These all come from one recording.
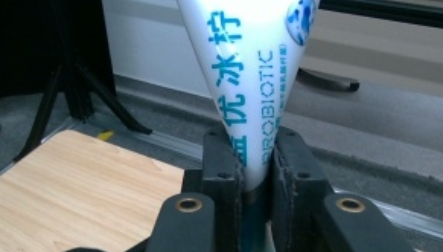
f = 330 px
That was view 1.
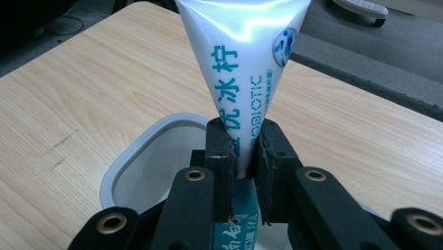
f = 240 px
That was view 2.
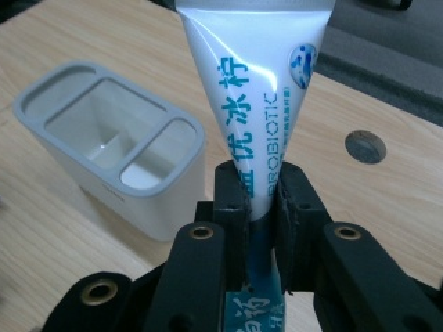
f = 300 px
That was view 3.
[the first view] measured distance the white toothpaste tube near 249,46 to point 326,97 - 1.798 m
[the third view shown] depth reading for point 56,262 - 0.283 m
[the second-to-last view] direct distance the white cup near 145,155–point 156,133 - 0.017 m
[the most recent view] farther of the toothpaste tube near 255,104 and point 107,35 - point 107,35
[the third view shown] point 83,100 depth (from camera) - 0.262 m
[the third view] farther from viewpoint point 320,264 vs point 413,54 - point 413,54
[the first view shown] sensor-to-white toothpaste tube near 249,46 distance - 0.076 m
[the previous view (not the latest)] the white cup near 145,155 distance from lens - 0.152 m
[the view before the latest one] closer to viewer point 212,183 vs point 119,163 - point 212,183
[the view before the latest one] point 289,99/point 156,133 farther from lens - point 289,99
